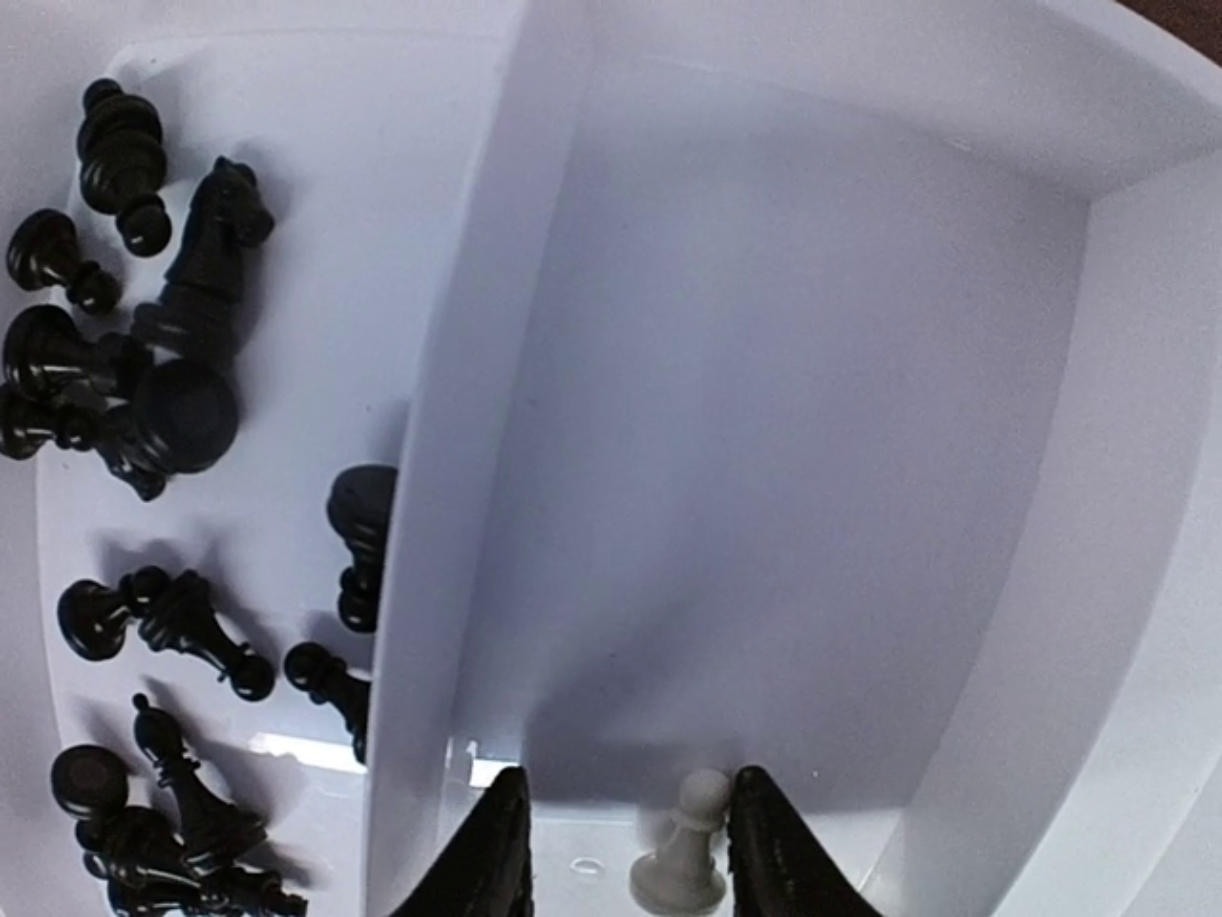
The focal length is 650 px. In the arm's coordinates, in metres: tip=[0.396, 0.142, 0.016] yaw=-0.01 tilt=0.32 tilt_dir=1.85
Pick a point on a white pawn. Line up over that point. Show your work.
White pawn: pixel (676, 879)
Going straight down, the gripper lands at: (632, 793)
Gap right in the picture ≈ 0.008 m
Gap up in the picture ≈ -0.016 m
Picture right, in the arm's axes = (cos(yaw), sin(yaw)) = (cos(-0.01), sin(-0.01)) = (1.000, -0.010)
Picture up, in the arm's axes = (-sin(yaw), cos(yaw)) = (0.010, 1.000)
Move = gap right × picture right + gap up × picture up = 0.008 × (1.000, -0.010) + (-0.016) × (0.010, 1.000) = (0.008, -0.016) m
Goal = tip + move = (0.396, 0.142) + (0.008, -0.016) = (0.404, 0.126) m
Length of the move = √(0.008² + (-0.016)²) = 0.018 m
Lined up before moving (within 0.02 m)? 0.018 < 0.02, so yes
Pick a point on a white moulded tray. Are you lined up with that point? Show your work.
White moulded tray: pixel (791, 319)
Going straight down, the gripper lands at: (632, 793)
Gap right in the picture ≈ 0.022 m
Gap up in the picture ≈ 0.072 m
Picture right, in the arm's axes = (cos(yaw), sin(yaw)) = (cos(-0.01), sin(-0.01)) = (1.000, -0.010)
Picture up, in the arm's axes = (-sin(yaw), cos(yaw)) = (0.010, 1.000)
Move = gap right × picture right + gap up × picture up = 0.022 × (1.000, -0.010) + 0.072 × (0.010, 1.000) = (0.023, 0.072) m
Goal = tip + move = (0.396, 0.142) + (0.023, 0.072) = (0.419, 0.214) m
Length of the move = √(0.023² + 0.072²) = 0.076 m
Lined up (within 0.02 m)? 0.076 ≥ 0.02, so no
